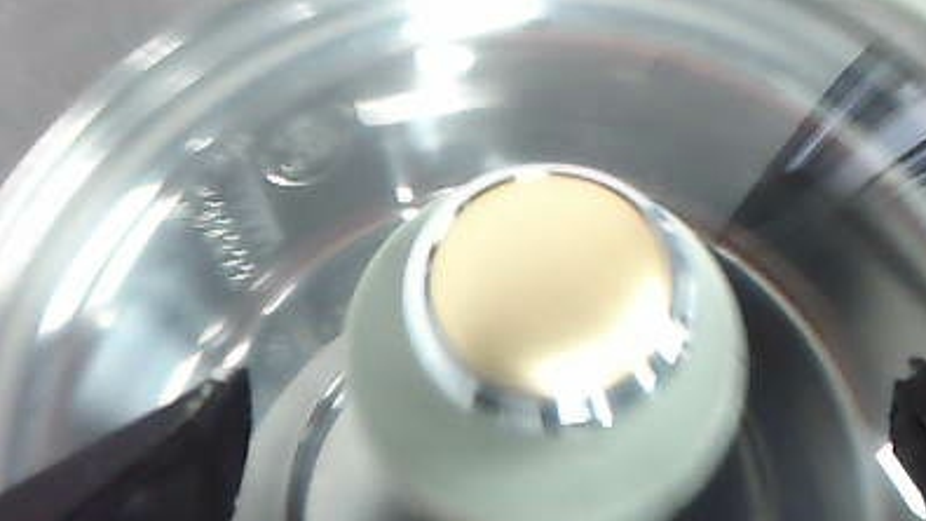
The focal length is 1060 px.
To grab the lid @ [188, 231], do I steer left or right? Left.
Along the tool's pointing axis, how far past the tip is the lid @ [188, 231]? ~122 millimeters.
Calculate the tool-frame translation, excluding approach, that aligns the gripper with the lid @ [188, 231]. Left: 94 millimeters, down: 29 millimeters.
